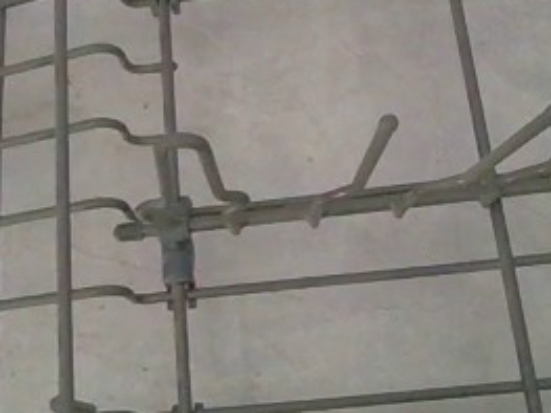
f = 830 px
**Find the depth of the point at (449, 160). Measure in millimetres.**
324

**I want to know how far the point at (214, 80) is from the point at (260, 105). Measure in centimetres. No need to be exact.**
2

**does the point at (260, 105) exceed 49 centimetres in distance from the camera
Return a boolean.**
false

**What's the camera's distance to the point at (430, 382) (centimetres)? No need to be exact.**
30

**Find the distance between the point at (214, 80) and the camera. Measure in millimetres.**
342

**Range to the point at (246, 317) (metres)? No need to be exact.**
0.31

